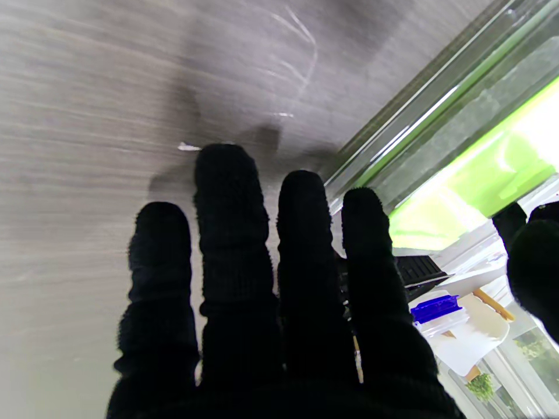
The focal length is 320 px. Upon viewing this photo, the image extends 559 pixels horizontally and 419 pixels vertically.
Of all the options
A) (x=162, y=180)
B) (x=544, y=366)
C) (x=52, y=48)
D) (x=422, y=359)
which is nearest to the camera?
(x=52, y=48)

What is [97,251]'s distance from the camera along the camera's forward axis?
136 millimetres

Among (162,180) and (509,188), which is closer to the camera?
(162,180)

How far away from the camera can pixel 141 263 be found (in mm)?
99

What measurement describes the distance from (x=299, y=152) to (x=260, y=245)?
0.165 feet

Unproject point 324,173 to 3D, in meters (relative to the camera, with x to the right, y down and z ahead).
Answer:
(0.021, -0.016, 0.142)

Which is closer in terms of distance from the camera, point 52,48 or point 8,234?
point 52,48

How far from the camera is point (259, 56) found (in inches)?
3.54

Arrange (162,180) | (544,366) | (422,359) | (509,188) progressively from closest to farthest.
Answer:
(422,359) → (162,180) → (509,188) → (544,366)

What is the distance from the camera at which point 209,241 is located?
91 millimetres

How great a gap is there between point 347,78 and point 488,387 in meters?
1.060

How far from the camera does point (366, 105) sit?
0.122 meters

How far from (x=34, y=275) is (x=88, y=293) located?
0.030 meters

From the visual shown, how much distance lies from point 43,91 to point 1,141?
0.065 feet

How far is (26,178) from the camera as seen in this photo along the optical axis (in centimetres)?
9.6

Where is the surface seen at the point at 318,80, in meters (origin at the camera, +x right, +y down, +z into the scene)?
(0.013, -0.043, 0.104)

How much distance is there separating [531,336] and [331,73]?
47.67 inches

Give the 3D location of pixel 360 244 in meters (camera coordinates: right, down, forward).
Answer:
(0.029, 0.013, 0.113)

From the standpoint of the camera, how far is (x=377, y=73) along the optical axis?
0.111 meters

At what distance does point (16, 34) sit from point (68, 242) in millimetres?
80

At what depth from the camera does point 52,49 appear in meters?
0.071

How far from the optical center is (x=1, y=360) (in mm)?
183

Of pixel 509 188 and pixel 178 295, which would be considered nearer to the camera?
pixel 178 295
